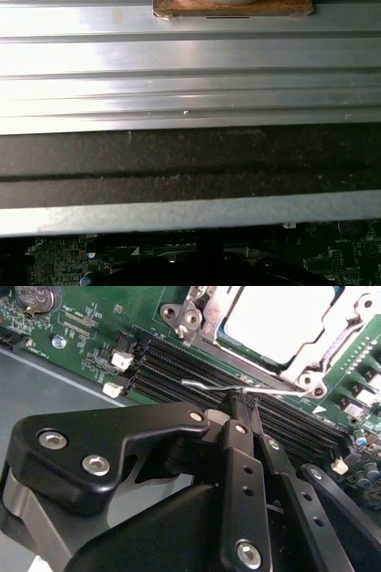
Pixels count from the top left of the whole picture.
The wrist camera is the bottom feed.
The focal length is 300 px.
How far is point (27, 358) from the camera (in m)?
0.177
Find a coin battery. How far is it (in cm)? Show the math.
Position in the image: (36, 289)
Edges: (15, 295), (58, 286)
Size in the image = √((58 - 15)² + (295 - 286)²) = 44 px
Real size ≈ 2.3 cm
Distance from the camera = focal length · real size / size in the image = 300 · 2.3 / 44 = 15.7 cm
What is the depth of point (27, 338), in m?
0.174
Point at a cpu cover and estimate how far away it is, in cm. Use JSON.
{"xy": [363, 303], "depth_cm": 13.7}
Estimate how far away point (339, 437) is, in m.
0.186
